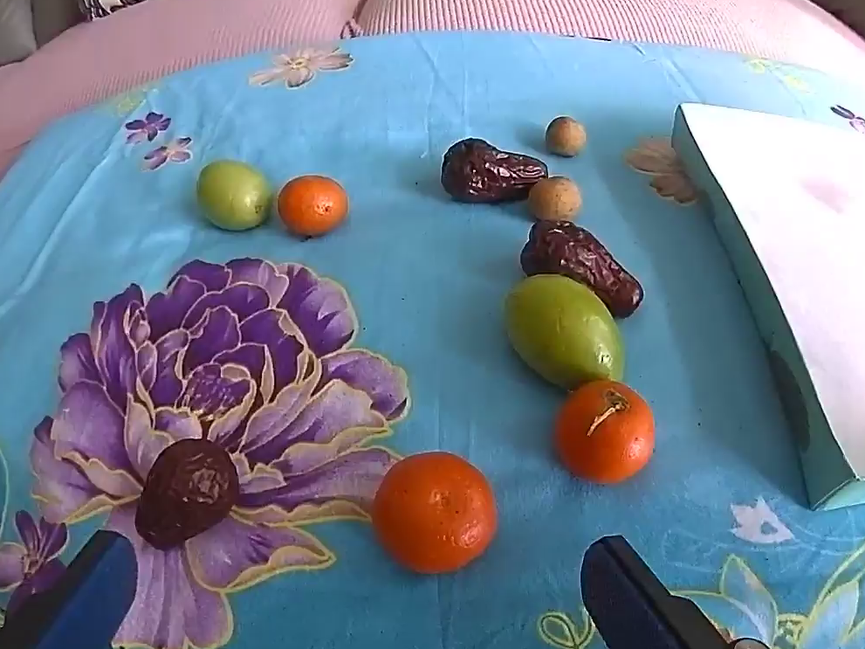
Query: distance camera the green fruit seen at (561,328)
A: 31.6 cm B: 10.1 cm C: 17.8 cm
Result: C
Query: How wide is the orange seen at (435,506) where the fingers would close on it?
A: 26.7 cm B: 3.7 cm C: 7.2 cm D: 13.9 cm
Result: B
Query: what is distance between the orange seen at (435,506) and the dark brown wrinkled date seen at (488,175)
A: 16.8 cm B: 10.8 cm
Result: A
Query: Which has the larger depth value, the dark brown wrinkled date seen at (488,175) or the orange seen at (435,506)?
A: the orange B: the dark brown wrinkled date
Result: B
